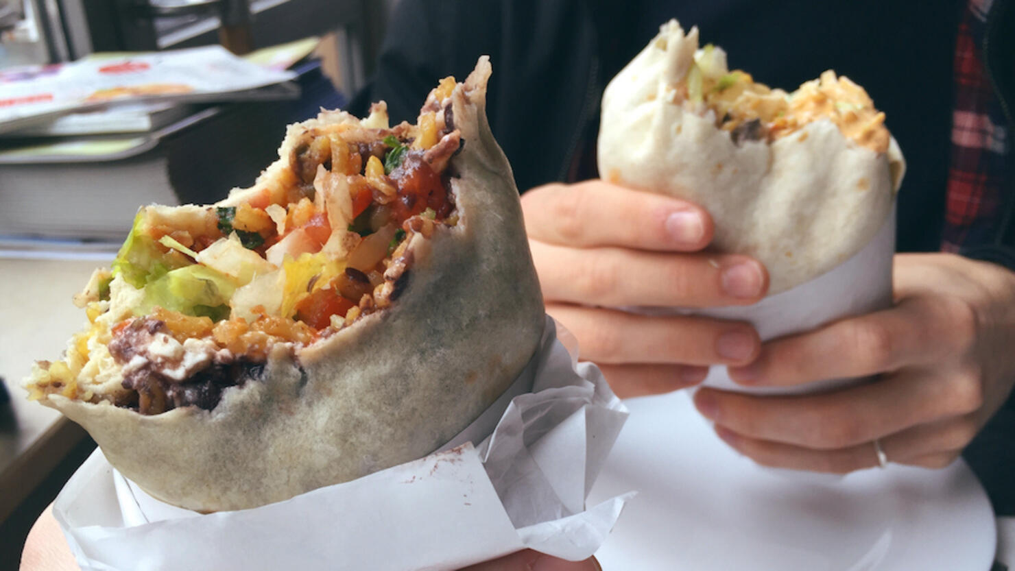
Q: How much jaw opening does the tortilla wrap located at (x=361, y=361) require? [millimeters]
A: 80 mm
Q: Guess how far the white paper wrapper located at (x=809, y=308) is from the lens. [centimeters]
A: 28.2 cm
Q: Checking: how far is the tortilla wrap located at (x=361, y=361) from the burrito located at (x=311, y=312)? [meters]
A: 0.016 m
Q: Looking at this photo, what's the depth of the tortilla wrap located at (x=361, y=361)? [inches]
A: 6.2 in
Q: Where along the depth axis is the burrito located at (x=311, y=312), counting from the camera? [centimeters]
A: 16.5 cm
